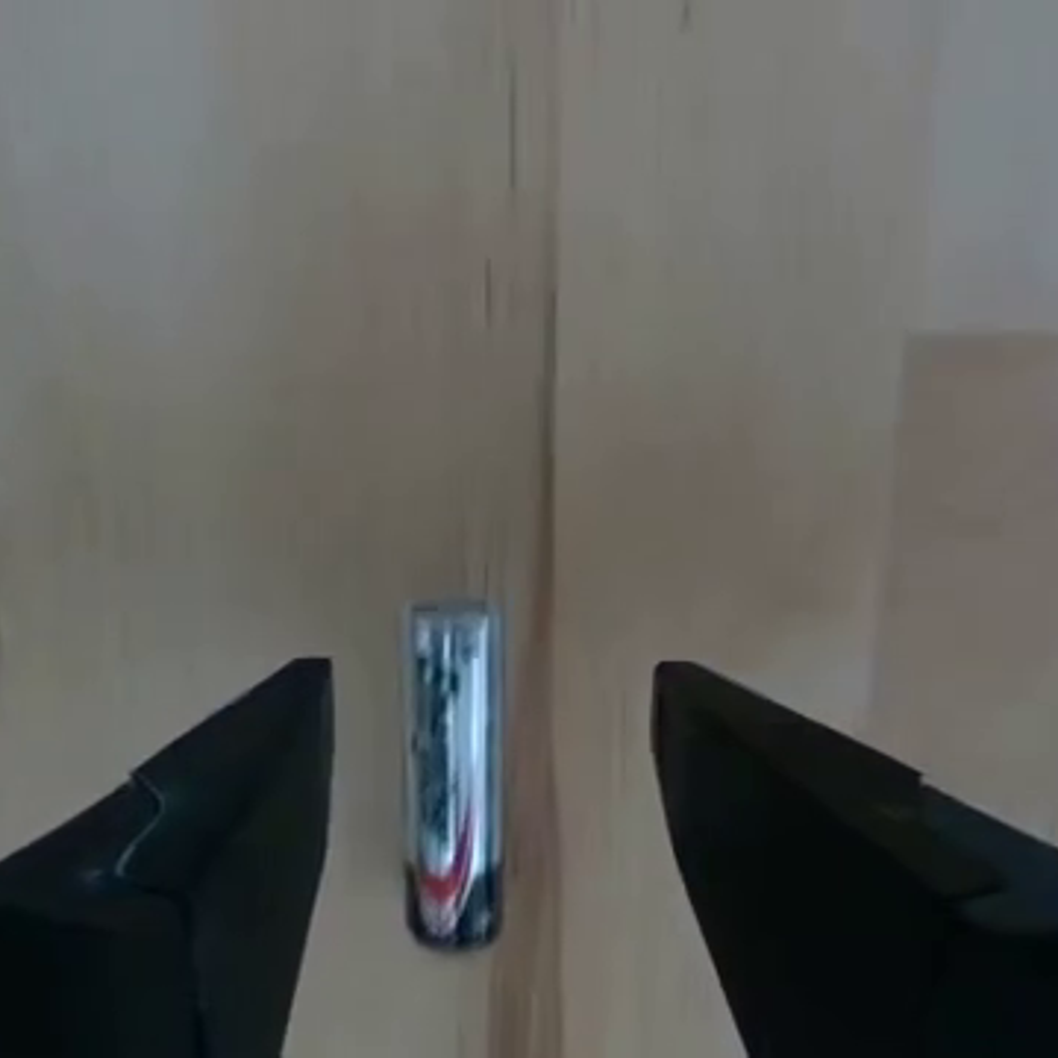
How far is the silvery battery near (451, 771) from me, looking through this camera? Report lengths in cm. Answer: 13
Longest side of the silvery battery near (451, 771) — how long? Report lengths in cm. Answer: 5
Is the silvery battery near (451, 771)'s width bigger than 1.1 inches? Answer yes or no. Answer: no
